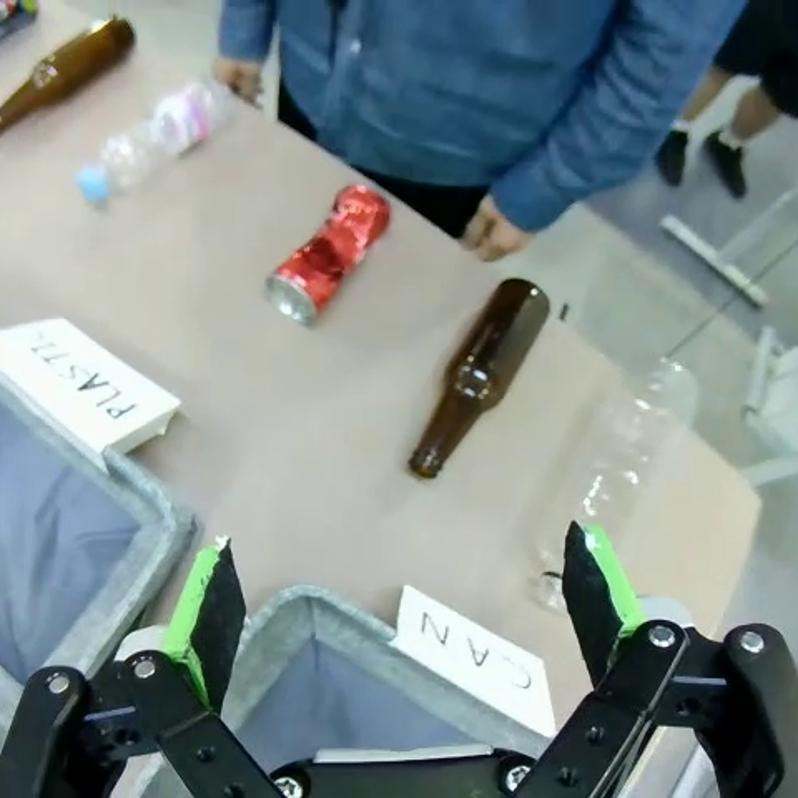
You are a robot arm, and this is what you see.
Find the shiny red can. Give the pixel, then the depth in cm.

(330, 253), 48.4 cm

